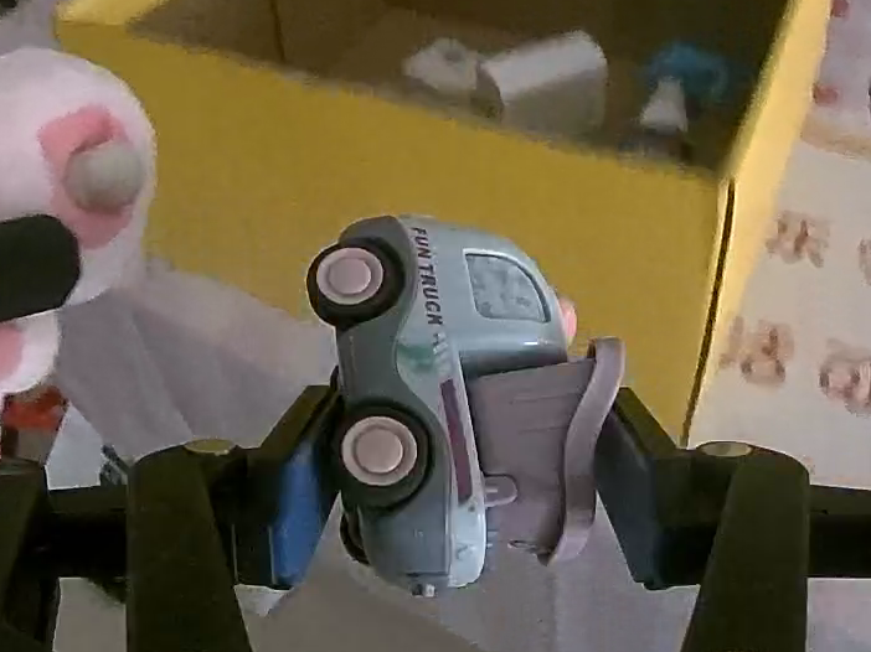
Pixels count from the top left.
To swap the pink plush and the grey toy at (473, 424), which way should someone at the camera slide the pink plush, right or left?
Right
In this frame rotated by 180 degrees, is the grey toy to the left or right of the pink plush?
Left
